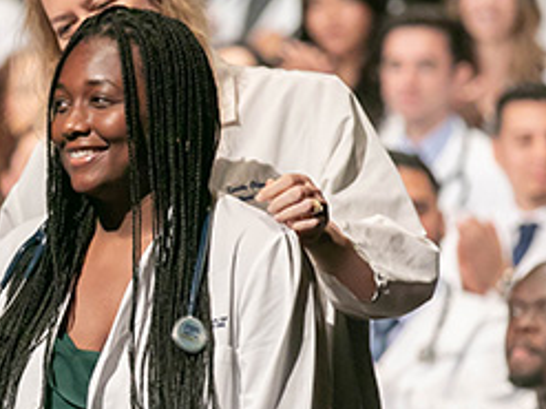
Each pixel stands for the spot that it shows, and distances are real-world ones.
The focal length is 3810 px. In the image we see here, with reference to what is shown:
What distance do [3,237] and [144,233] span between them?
2.14 feet

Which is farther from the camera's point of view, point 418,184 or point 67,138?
point 418,184

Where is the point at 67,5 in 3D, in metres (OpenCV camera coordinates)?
(-0.33, -0.32, 6.20)

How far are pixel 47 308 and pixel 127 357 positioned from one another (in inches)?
10.0

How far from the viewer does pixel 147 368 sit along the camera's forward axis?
15.1ft

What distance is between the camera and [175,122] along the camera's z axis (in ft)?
15.7

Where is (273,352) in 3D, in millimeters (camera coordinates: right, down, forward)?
(0, 179, 4615)

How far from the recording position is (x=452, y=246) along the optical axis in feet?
41.3

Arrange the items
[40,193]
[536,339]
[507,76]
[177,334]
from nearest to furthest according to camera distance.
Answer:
1. [177,334]
2. [40,193]
3. [536,339]
4. [507,76]

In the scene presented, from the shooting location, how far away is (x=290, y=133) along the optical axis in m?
6.00

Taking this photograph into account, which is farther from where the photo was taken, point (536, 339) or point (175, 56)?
point (536, 339)

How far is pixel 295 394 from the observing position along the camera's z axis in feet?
15.2

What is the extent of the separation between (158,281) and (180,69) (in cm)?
31

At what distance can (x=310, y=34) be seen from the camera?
13868 millimetres

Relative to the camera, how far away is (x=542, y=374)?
1132 centimetres

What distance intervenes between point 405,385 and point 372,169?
6140mm

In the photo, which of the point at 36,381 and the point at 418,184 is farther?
the point at 418,184

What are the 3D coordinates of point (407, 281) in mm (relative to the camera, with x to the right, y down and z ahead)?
(187, 107, 5290)

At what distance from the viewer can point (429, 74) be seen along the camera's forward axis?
44.0 feet

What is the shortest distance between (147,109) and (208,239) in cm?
18

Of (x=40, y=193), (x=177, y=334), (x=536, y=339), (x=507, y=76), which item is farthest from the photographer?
(x=507, y=76)

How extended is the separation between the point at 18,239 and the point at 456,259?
7.41 meters

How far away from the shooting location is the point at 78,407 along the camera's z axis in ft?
15.4
